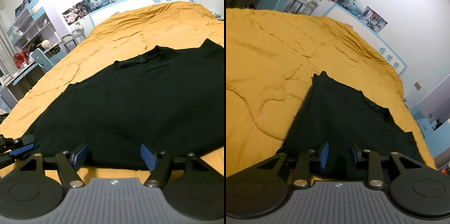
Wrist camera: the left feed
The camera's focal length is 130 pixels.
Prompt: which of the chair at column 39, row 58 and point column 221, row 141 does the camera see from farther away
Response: the chair at column 39, row 58

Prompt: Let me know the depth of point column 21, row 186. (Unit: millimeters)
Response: roughly 48mm

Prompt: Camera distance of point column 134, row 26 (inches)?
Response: roughly 47.9in

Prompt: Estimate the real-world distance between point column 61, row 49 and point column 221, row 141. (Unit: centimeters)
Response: roughly 225.1cm

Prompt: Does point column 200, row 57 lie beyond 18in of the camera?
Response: no

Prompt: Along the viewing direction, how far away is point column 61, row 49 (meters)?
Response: roughly 1.838m

